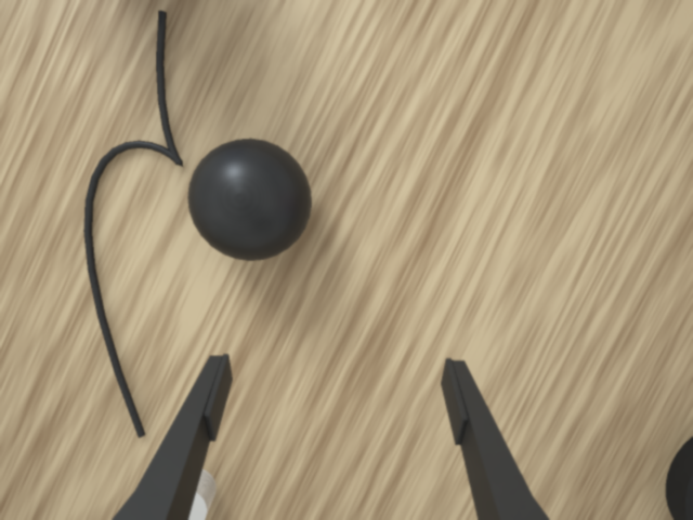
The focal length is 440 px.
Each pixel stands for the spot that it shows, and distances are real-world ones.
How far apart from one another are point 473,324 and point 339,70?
0.600 feet

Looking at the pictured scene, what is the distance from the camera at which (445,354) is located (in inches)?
11.42

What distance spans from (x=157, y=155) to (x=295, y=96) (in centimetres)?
9.2

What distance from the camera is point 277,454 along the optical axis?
291 mm

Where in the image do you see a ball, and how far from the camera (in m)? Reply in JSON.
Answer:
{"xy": [249, 199], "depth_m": 0.211}

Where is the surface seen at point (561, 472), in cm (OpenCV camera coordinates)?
(14.6, 14.5, 30.0)

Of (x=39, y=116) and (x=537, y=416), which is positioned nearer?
(x=39, y=116)

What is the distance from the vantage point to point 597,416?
0.298 metres

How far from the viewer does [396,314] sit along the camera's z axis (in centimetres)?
28.7

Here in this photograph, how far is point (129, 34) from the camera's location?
0.873 ft

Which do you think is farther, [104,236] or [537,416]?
[537,416]

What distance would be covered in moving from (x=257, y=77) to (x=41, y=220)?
16.0 centimetres

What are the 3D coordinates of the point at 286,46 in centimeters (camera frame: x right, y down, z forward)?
(-3.7, -13.1, 27.1)

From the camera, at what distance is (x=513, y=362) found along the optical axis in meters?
0.293

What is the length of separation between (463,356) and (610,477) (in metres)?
0.134

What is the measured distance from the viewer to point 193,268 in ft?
0.914

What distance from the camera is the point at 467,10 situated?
274 mm
